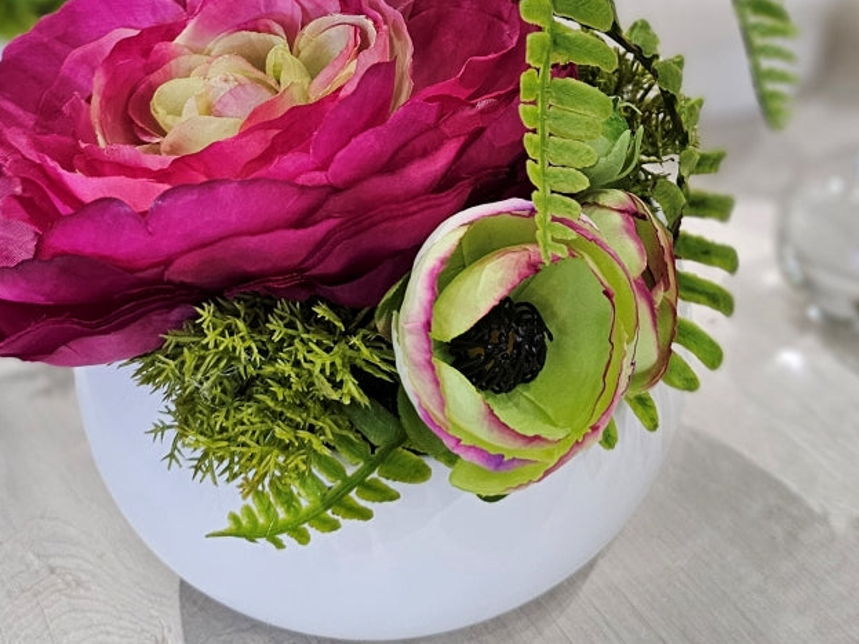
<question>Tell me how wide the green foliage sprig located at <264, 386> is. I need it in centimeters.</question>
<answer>4.1</answer>
